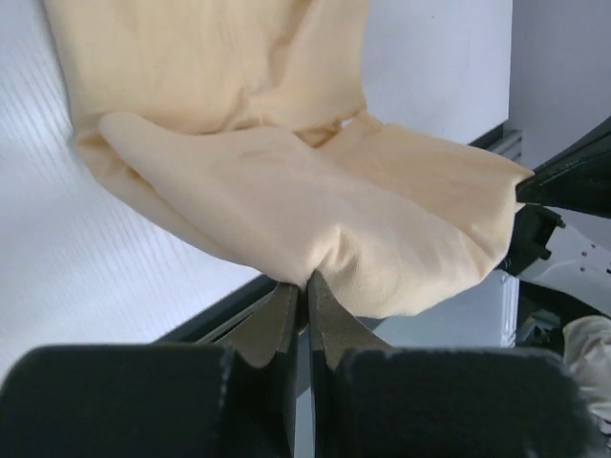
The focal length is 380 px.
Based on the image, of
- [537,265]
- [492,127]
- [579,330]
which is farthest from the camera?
[579,330]

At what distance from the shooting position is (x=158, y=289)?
29.1 cm

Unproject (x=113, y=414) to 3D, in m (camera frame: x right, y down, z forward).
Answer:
(-0.016, 0.015, 0.030)

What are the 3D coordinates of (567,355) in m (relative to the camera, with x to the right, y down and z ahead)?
(1.112, 0.515, 1.585)

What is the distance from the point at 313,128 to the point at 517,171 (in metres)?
0.166

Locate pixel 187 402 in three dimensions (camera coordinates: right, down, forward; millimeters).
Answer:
(-10, 14, 31)

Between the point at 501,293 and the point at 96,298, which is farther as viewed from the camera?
the point at 501,293

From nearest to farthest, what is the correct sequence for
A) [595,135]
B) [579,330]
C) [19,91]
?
1. [19,91]
2. [595,135]
3. [579,330]

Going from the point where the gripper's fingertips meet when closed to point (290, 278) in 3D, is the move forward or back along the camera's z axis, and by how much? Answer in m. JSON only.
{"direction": "back", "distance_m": 0.021}

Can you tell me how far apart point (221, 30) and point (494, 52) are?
465 mm

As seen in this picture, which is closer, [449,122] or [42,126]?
[42,126]

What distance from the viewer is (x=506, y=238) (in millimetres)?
248

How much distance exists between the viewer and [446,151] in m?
0.294

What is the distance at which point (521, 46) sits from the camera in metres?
0.611

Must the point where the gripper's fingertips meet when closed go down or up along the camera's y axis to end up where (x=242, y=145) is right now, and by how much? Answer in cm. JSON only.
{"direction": "up", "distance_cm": 7.8}

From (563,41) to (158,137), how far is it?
0.648 metres

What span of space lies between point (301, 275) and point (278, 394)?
69 millimetres

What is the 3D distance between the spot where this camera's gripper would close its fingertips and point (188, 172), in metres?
0.092

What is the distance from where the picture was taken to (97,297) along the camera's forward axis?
262mm

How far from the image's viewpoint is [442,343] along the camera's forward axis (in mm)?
655

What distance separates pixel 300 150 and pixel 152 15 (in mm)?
127

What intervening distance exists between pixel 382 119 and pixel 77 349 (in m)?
0.423

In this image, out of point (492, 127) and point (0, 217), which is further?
point (492, 127)

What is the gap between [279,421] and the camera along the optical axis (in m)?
0.063

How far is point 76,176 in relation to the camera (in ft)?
0.776

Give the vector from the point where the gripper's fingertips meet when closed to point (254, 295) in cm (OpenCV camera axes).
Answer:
(-5.0, 4.1, 21.2)

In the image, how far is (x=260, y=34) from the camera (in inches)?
11.09
